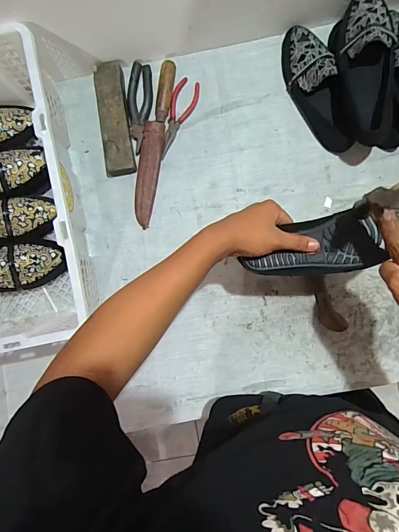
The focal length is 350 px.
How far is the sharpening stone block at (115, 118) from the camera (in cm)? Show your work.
Edges: (106, 61), (122, 175)
Actual span parallel to the image plane ≈ 21.3 cm
Span in pixels = sqrt((122 - 106)^2 + (175 - 61)^2) = 115 px
Depth = focal length * actual span / span in pixels = 350 * 21.3 / 115 = 64.8 cm
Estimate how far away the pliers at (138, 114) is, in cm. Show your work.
Edges: (138, 60), (137, 155)
Actual span parallel to the image plane ≈ 17.8 cm
Span in pixels = sqrt((138 - 137)^2 + (155 - 60)^2) = 95 px
Depth = focal length * actual span / span in pixels = 350 * 17.8 / 95 = 65.6 cm
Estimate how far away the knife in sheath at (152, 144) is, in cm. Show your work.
Edges: (171, 60), (138, 224)
Actual span parallel to the image plane ≈ 31.1 cm
Span in pixels = sqrt((171 - 138)^2 + (224 - 60)^2) = 167 px
Depth = focal length * actual span / span in pixels = 350 * 31.1 / 167 = 65.2 cm
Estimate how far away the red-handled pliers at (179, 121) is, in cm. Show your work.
Edges: (179, 81), (164, 157)
Actual span parallel to the image plane ≈ 14.8 cm
Span in pixels = sqrt((179 - 164)^2 + (157 - 81)^2) = 77 px
Depth = focal length * actual span / span in pixels = 350 * 14.8 / 77 = 67.3 cm
